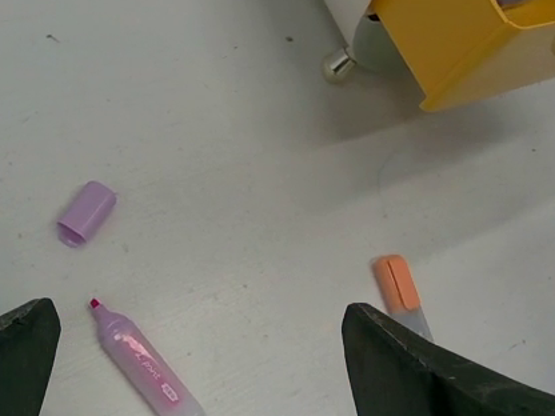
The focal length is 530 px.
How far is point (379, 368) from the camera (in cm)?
11.7
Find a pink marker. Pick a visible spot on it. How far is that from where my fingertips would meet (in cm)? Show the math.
Where the fingertips would meet: at (197, 313), depth: about 14.9 cm
Pink marker: at (151, 368), depth: about 32.8 cm
Ahead = object depth - fingertip depth = 32.8 - 14.9 = 17.9 cm
Right of the fingertips: about -3.5 cm
Down from the fingertips: about 5.5 cm
Straight-line distance = sqrt(ahead^2 + right^2 + down^2) = sqrt(17.9^2 + (-3.5)^2 + 5.5^2) = 19.1 cm
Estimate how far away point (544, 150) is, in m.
0.518
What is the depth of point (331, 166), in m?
0.436
